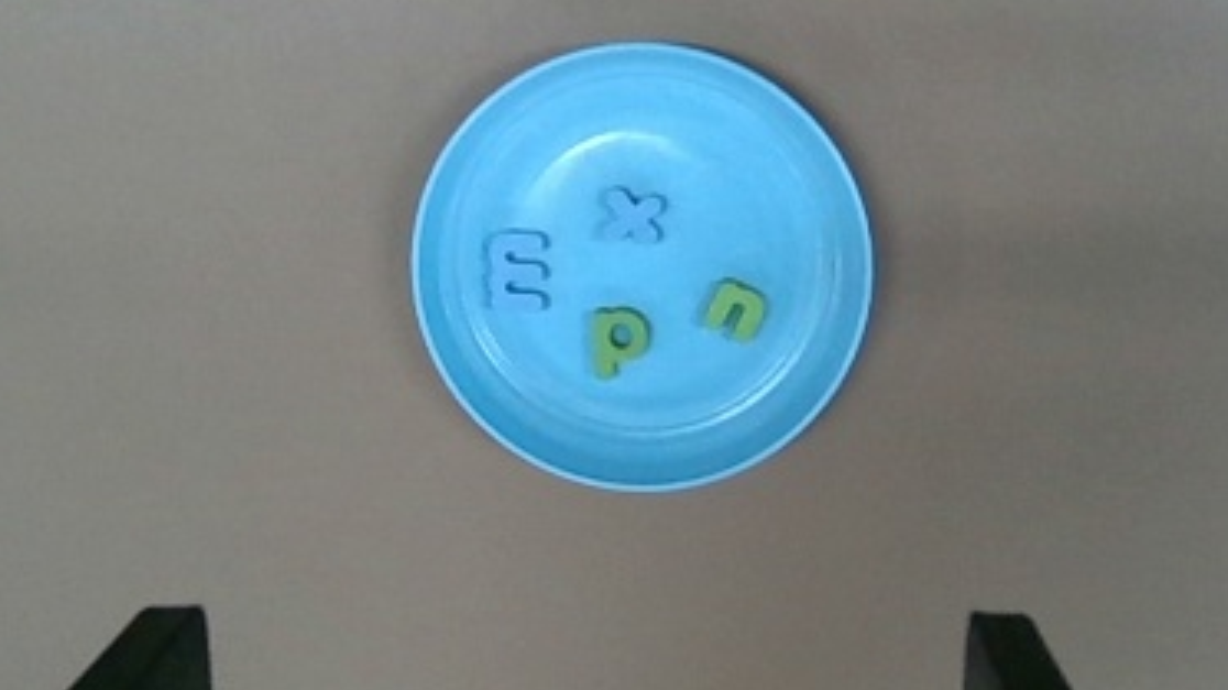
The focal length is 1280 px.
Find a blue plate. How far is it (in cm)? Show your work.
Pixel: (737, 404)
Edges: (410, 267), (873, 267)
Size in the image = 873 - 410 = 463 px
Real size ≈ 20.1 cm
Depth = focal length * real size / size in the image = 1280 * 20.1 / 463 = 55.6 cm
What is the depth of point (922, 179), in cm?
57.0
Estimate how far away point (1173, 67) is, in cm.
55.7
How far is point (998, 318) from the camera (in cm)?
58.1
